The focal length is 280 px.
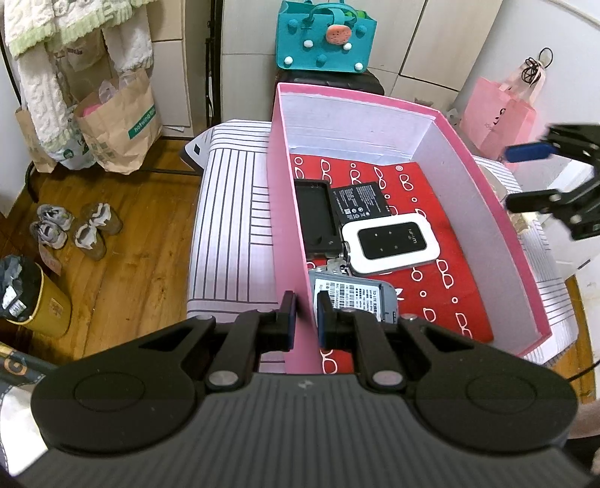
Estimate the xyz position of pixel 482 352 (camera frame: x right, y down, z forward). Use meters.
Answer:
(0.050, 0.033, 0.061)

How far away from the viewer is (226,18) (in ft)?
2.34

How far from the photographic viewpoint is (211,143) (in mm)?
349

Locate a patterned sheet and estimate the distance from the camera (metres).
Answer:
[443, 240], 0.285 metres

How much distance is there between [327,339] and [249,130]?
34.2 cm

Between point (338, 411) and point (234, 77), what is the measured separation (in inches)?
43.31

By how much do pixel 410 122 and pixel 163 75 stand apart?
108.1cm

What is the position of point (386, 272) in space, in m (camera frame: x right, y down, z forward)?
(0.081, 0.038, 0.262)

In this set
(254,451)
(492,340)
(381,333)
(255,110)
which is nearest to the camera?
(254,451)

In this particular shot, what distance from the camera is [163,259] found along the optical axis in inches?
36.10

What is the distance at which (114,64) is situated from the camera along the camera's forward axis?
2.374ft

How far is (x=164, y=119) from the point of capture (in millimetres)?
1121

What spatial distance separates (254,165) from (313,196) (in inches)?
3.47

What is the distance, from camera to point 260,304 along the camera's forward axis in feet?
0.79

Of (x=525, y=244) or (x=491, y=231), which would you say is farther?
(x=525, y=244)

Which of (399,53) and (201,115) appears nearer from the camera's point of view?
(399,53)

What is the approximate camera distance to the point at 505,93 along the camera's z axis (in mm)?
709

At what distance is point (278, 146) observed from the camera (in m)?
0.23
